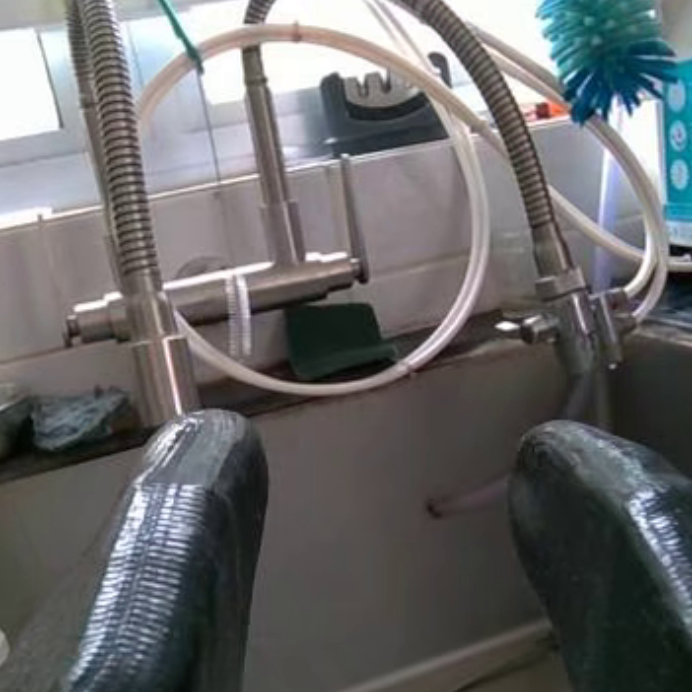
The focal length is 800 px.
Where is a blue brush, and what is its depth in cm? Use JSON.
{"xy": [596, 10], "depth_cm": 40.1}
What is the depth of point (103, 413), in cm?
47.0
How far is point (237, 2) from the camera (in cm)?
49.3
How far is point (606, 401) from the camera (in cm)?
55.8
